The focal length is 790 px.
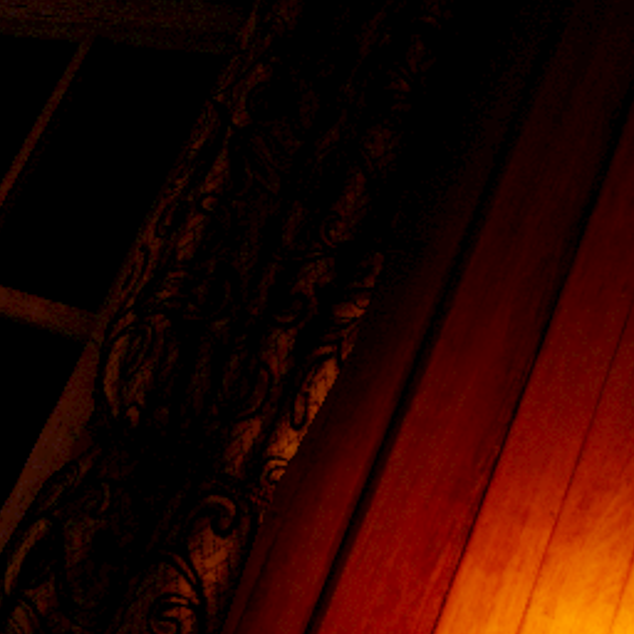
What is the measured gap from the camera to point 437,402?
1269 millimetres

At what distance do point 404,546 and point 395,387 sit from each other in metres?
0.25

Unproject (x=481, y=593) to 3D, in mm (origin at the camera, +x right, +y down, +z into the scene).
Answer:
(220, 388, 1123)

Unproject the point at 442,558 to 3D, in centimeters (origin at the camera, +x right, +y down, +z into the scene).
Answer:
(17, 35, 115)

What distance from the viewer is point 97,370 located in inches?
50.2

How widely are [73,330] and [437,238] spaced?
69 cm

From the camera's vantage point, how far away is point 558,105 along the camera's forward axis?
58.2 inches

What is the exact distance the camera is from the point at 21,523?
46.1 inches

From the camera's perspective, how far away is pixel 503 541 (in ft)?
3.78

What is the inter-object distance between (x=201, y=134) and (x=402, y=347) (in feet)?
1.72

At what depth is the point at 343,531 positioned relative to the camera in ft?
3.94

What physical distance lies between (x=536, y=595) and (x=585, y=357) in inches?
14.1

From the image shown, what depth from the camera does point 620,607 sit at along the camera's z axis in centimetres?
108

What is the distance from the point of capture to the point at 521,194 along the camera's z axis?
55.6 inches

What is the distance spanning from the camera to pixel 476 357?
129 cm

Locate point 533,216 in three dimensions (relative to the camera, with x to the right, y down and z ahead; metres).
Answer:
(0.33, -0.15, 1.39)

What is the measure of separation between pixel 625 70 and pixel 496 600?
909mm

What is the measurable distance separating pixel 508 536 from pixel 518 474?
0.09 m
